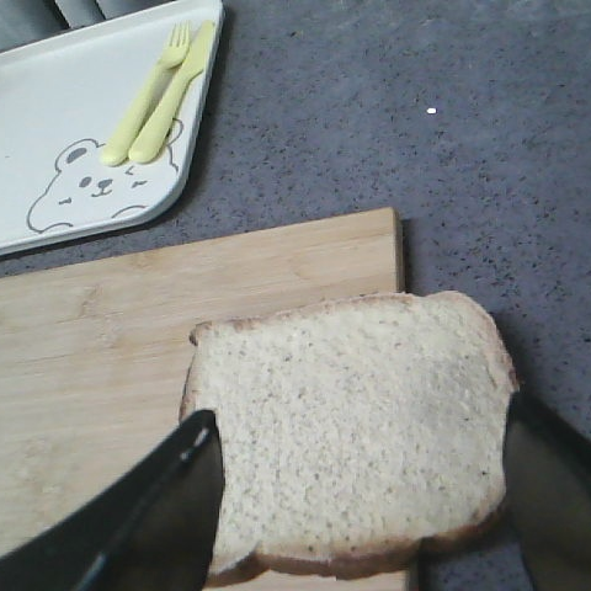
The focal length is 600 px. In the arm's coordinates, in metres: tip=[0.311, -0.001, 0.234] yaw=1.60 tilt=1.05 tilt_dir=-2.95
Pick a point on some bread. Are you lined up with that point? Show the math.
Bread: at (361, 406)
Spot straight below the gripper: (475, 590)
Error right in the image ≈ -0.031 m
Error up in the image ≈ 0.059 m
Image right, in the arm's axes = (cos(yaw), sin(yaw)) = (cos(1.60), sin(1.60)) = (-0.029, 1.000)
Image up, in the arm's axes = (-sin(yaw), cos(yaw)) = (-1.000, -0.029)
Move = error right * image right + error up * image up = -0.031 * (-0.029, 1.000) + 0.059 * (-1.000, -0.029) = (-0.058, -0.033) m
Goal = tip + move = (0.311, -0.001) + (-0.058, -0.033) = (0.253, -0.034) m
Distance to move = sqrt((-0.058)^2 + (-0.033)^2) = 0.067 m
Lined up (within 0.02 m)? 0.067 >= 0.02, so no
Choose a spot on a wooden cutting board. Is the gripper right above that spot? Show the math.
Wooden cutting board: at (79, 350)
Spot straight below the gripper: (475, 590)
Error right in the image ≈ -0.186 m
Error up in the image ≈ 0.120 m
Image right, in the arm's axes = (cos(yaw), sin(yaw)) = (cos(1.60), sin(1.60)) = (-0.029, 1.000)
Image up, in the arm's axes = (-sin(yaw), cos(yaw)) = (-1.000, -0.029)
Move = error right * image right + error up * image up = -0.186 * (-0.029, 1.000) + 0.120 * (-1.000, -0.029) = (-0.115, -0.189) m
Goal = tip + move = (0.311, -0.001) + (-0.115, -0.189) = (0.196, -0.190) m
Distance to move = sqrt((-0.115)^2 + (-0.189)^2) = 0.221 m
Lined up (within 0.02 m)? 0.221 >= 0.02, so no
